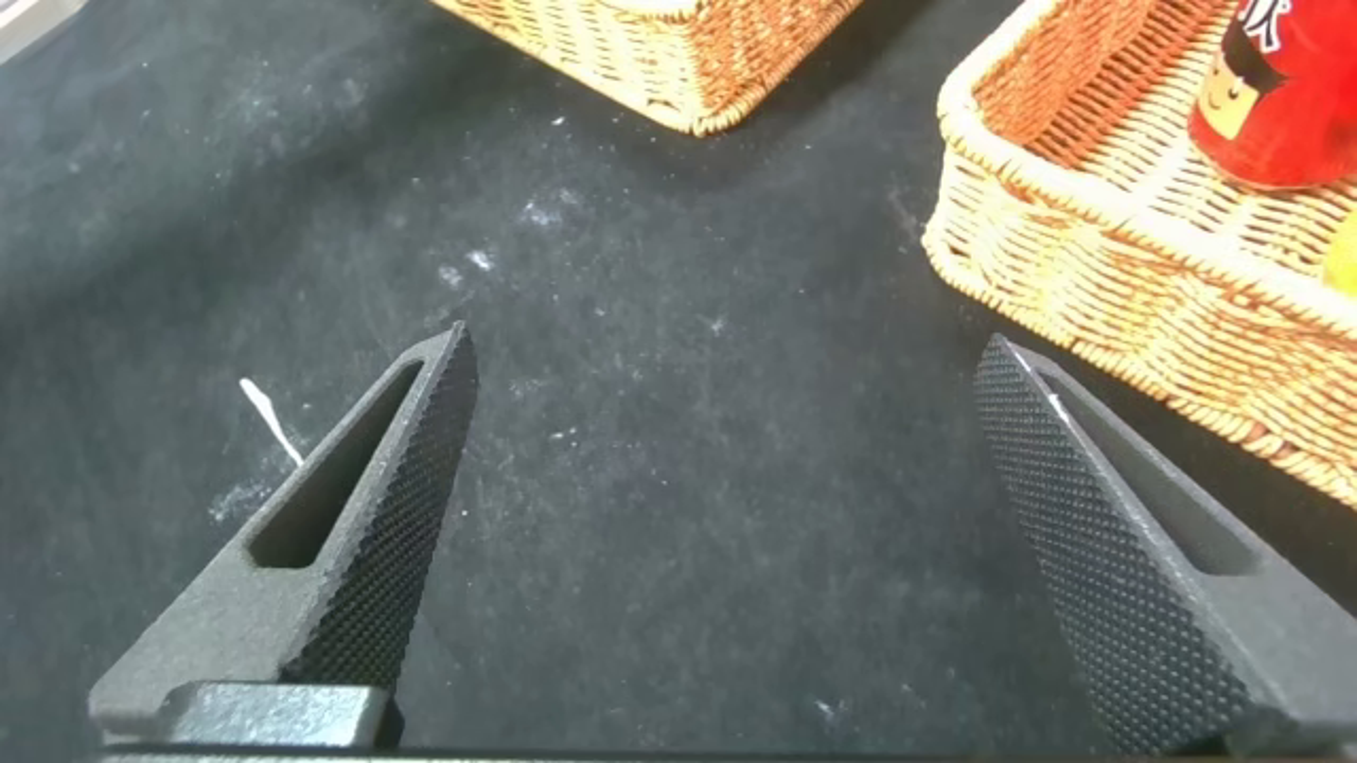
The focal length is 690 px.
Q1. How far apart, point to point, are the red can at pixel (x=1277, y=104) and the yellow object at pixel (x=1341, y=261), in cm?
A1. It's about 5.6 cm.

